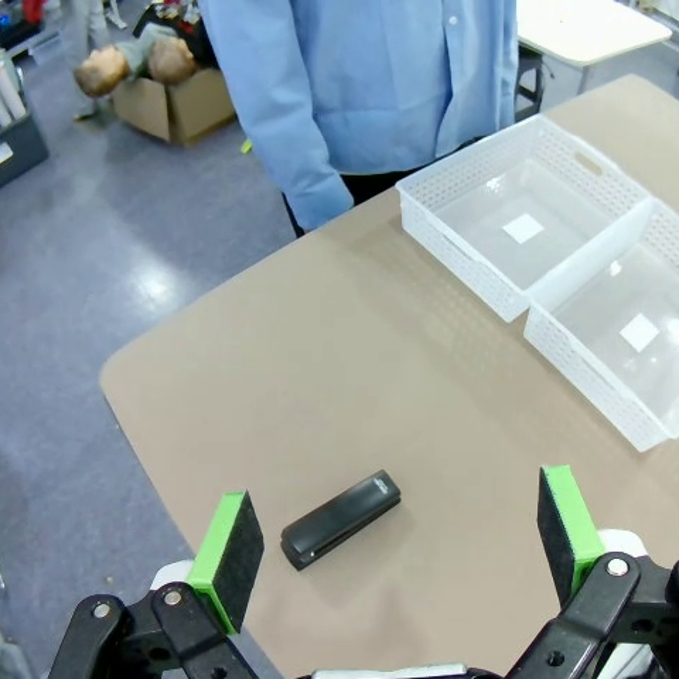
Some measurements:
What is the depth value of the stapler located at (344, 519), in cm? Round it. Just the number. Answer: 43
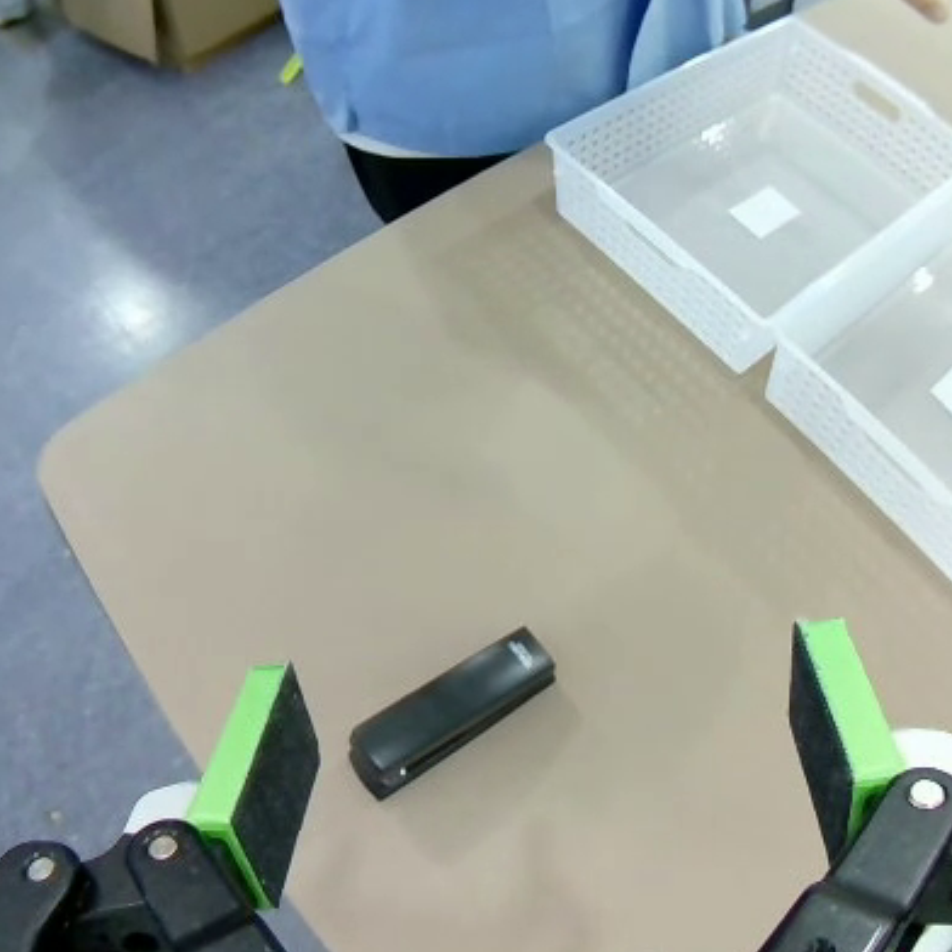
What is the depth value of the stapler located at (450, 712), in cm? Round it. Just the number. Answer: 43
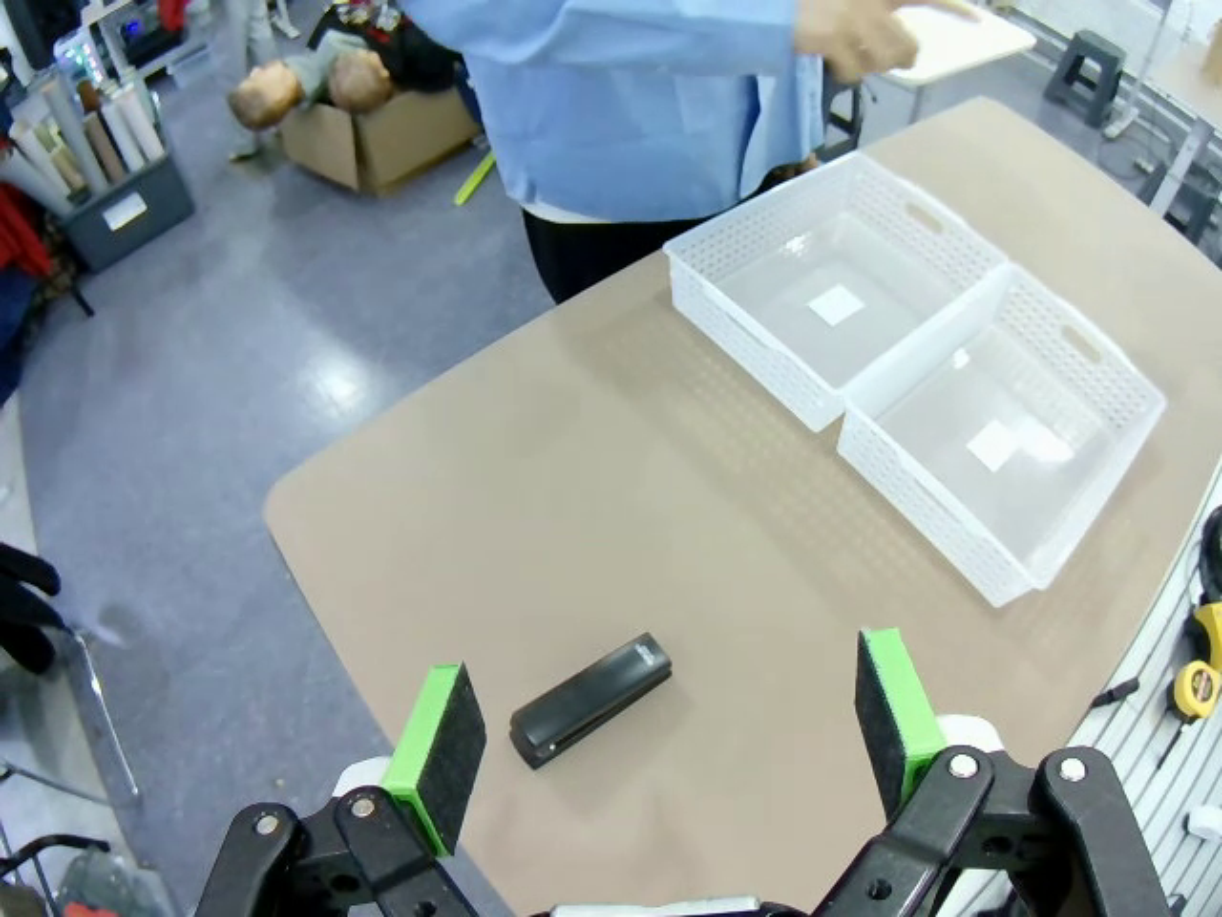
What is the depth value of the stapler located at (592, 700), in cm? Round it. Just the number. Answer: 43
